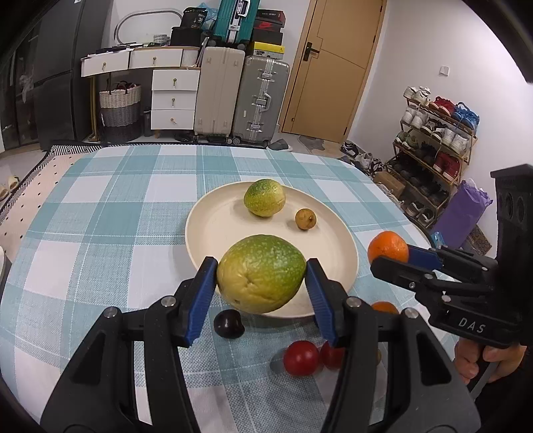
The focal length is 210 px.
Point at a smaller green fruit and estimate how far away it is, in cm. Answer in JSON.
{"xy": [265, 197], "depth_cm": 26.2}
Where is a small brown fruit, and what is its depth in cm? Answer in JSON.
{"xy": [305, 219], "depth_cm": 27.1}
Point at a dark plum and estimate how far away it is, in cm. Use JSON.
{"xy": [228, 324], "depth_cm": 15.0}
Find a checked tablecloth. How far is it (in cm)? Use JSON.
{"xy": [110, 213], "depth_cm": 22.4}
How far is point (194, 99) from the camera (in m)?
1.344
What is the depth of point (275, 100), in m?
1.451
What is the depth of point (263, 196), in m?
0.262
